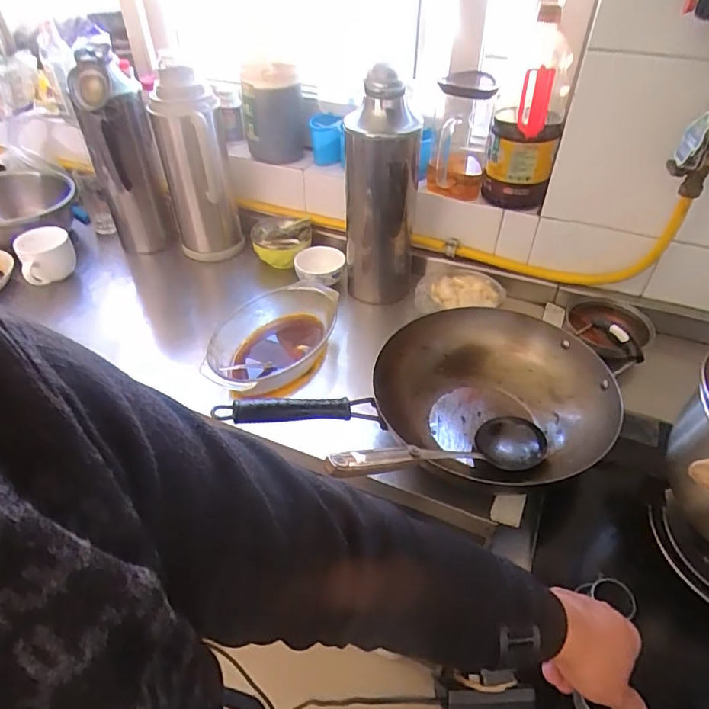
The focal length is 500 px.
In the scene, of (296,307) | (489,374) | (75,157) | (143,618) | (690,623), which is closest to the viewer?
(143,618)

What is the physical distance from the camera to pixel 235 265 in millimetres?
1039

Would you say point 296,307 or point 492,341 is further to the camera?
point 296,307

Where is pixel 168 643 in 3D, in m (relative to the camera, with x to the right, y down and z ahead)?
(-0.078, 0.122, 0.210)

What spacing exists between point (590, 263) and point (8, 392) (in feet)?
3.330

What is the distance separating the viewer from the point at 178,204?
3.218 ft

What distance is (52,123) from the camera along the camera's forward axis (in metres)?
1.177

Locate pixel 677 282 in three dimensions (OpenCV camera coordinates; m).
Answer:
(0.558, -0.125, 0.859)

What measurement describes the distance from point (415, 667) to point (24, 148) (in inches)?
58.56

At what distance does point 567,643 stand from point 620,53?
80.6cm

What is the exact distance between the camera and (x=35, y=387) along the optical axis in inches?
7.57

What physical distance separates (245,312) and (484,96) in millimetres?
535

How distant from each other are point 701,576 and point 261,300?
2.440ft

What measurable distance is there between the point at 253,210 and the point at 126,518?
3.167ft

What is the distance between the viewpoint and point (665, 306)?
887 mm

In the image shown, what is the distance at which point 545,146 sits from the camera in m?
0.817

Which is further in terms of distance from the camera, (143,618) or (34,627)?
(143,618)

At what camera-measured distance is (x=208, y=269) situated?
41.29 inches

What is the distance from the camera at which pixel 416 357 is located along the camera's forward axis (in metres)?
0.778

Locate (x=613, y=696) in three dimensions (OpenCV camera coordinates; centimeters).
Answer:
(21.1, 27.9, 40.6)

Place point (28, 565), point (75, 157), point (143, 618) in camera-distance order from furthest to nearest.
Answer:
1. point (75, 157)
2. point (143, 618)
3. point (28, 565)

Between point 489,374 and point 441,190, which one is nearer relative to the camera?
point 489,374

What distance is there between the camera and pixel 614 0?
0.679m
